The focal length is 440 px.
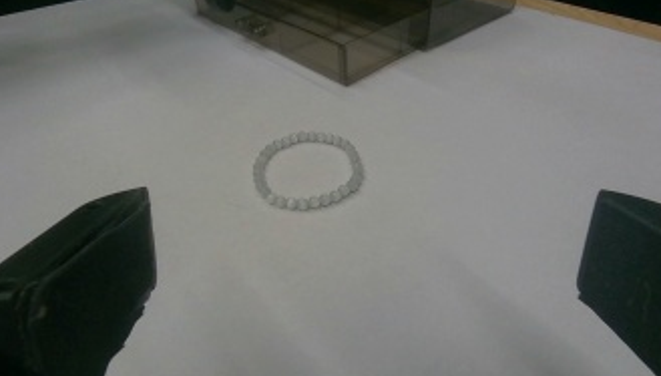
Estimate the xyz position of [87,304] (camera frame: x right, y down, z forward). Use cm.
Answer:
(-3.8, 1.8, 6.7)

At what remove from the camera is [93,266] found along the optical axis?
6.8cm

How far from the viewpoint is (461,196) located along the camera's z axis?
0.22 meters

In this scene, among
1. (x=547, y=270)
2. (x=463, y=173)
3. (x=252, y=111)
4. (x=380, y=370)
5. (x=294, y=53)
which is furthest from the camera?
(x=294, y=53)

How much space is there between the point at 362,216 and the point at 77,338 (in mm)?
159

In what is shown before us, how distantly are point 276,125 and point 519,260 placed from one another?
0.532 ft

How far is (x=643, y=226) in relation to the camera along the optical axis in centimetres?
7.8

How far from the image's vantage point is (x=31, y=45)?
401 mm

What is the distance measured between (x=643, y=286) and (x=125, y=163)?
0.25 metres

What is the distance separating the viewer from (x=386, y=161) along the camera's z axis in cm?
24.7

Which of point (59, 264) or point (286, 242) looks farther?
point (286, 242)

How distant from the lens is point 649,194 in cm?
22.1

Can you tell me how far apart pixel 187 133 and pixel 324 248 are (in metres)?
0.13

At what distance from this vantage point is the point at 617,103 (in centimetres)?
28.6

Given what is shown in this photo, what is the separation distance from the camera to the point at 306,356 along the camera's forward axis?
16.1 cm

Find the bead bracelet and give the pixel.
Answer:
(310, 171)

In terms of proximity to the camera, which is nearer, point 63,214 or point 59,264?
point 59,264

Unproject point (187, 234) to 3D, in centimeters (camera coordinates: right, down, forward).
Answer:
(-6.9, 2.2, 20.9)
